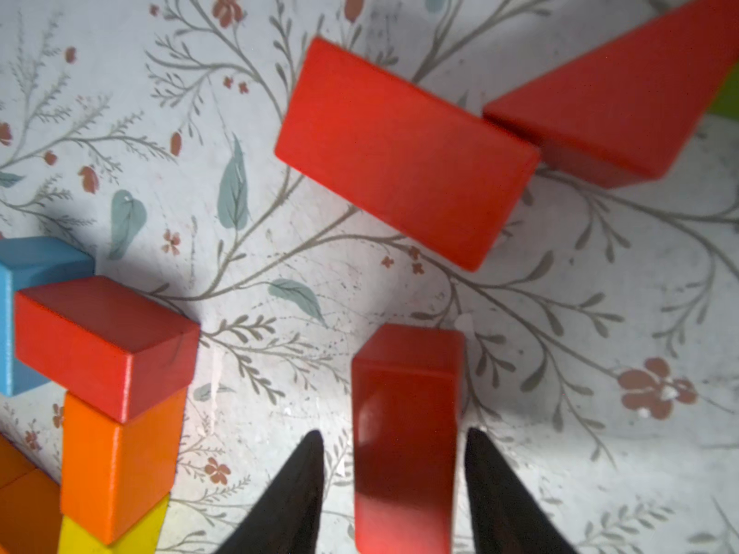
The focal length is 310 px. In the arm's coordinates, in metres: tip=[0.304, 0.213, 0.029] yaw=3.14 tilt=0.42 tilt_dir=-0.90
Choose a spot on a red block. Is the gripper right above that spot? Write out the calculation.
Red block: pixel (407, 431)
Going straight down, the gripper lands at: (401, 448)
Offset right in the image ≈ 0.004 m
Offset up in the image ≈ 0.013 m
Image right, in the arm's axes = (cos(yaw), sin(yaw)) = (cos(3.14), sin(3.14)) = (-1.000, 0.002)
Image up, in the arm's axes = (-sin(yaw), cos(yaw)) = (-0.002, -1.000)
Move = offset right · image right + offset up · image up = 0.004 · (-1.000, 0.002) + 0.013 · (-0.002, -1.000) = (-0.004, -0.013) m
New position = tip + move = (0.304, 0.213) + (-0.004, -0.013) = (0.300, 0.200) m
Length of the move = √((-0.004)² + (-0.013)²) = 0.014 m
Lined up (within 0.02 m)? 0.014 < 0.02, so yes
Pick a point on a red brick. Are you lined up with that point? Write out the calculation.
Red brick: pixel (401, 153)
Going straight down, the gripper lands at: (401, 448)
Offset right in the image ≈ 0.002 m
Offset up in the image ≈ 0.079 m
Image right, in the arm's axes = (cos(yaw), sin(yaw)) = (cos(3.14), sin(3.14)) = (-1.000, 0.002)
Image up, in the arm's axes = (-sin(yaw), cos(yaw)) = (-0.002, -1.000)
Move = offset right · image right + offset up · image up = 0.002 · (-1.000, 0.002) + 0.079 · (-0.002, -1.000) = (-0.002, -0.079) m
New position = tip + move = (0.304, 0.213) + (-0.002, -0.079) = (0.302, 0.134) m
Length of the move = √((-0.002)² + (-0.079)²) = 0.079 m
Lined up (within 0.02 m)? 0.079 ≥ 0.02, so no
